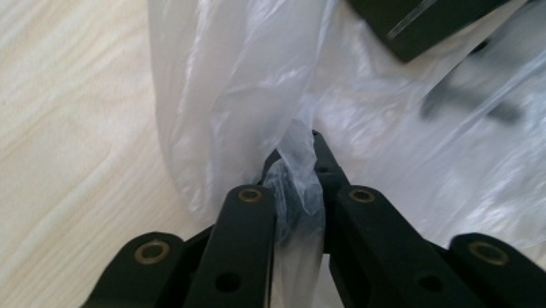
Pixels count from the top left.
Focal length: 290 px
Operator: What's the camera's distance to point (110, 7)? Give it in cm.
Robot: The range from the camera to point (110, 7) is 11.5 centimeters.
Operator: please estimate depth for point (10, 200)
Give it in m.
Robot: Point (10, 200) has a depth from the camera of 0.115 meters.
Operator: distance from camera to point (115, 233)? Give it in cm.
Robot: The depth of point (115, 233) is 11.5 centimeters.
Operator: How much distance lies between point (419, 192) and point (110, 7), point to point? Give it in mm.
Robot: Point (419, 192) and point (110, 7) are 137 millimeters apart.
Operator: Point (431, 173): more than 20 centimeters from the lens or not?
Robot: No
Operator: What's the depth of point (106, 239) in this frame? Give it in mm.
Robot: The range from the camera to point (106, 239) is 115 millimeters.
